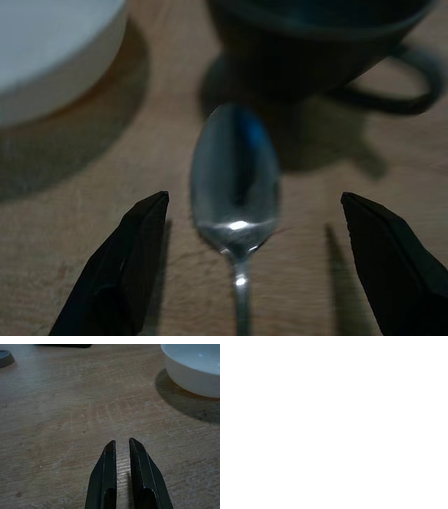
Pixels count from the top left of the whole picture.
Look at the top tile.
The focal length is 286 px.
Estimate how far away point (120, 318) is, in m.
0.07
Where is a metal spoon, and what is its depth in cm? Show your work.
Position in the image: (237, 175)
Edges: (192, 217), (276, 219)
Size in the image = sqrt((276 - 192)^2 + (219 - 217)^2) = 84 px
Real size ≈ 3.3 cm
Distance = focal length * real size / size in the image = 286 * 3.3 / 84 = 11.2 cm
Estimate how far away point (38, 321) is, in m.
0.10
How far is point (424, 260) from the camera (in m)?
0.07
